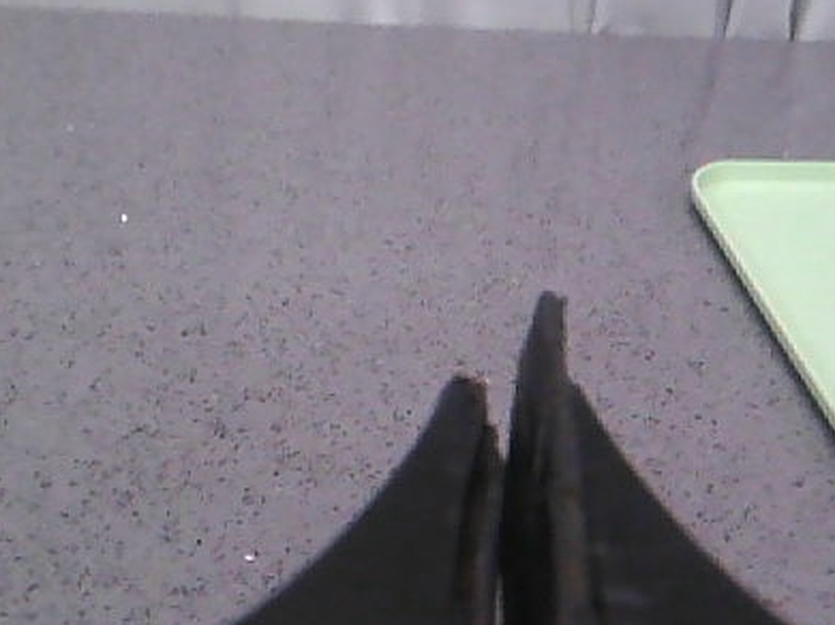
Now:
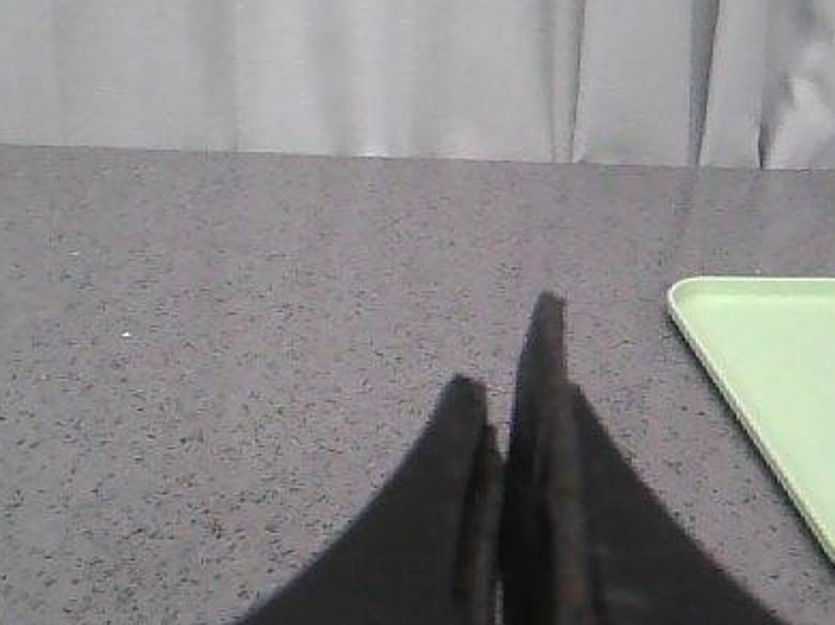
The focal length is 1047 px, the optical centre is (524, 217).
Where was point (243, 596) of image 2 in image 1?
[246, 500]
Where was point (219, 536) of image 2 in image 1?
[222, 436]
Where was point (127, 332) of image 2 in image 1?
[124, 215]
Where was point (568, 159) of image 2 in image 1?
[588, 29]
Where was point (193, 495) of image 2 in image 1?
[195, 392]
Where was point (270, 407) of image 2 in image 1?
[275, 298]
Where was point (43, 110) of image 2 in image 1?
out of view
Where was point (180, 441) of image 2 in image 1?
[181, 334]
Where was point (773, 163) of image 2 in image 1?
[806, 33]
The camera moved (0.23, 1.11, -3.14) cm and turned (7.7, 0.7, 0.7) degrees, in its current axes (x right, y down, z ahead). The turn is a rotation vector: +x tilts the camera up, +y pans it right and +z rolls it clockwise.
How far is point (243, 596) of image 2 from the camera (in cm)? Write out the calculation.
In image 1: (246, 500)
Lens distortion: small
With the camera's turn undone = (246, 500) rotated by (-7.7, -0.7, -0.7) degrees = (223, 663)
Shift in y = 663 - 596 = 67 px
Pixels from centre = 663 - 217 = 446 px
Depth = (focal length * move down - pixels from centre * move ahead) / shift = (1047 * 1.11 - 446 * (-3.14)) / 67 = (1162.17 - (-1400.44)) / 67 = 2562.61 / 67 = 38.2 cm
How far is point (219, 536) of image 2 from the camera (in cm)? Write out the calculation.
In image 1: (222, 436)
Lens distortion: small
With the camera's turn undone = (222, 436) rotated by (-7.7, -0.7, -0.7) degrees = (200, 593)
Shift in y = 593 - 536 = 57 px
Pixels from centre = 593 - 217 = 376 px
Depth = (focal length * move down - pixels from centre * move ahead) / shift = (1047 * 1.11 - 376 * (-3.14)) / 57 = (1162.17 - (-1180.64)) / 57 = 2342.81 / 57 = 41.1 cm
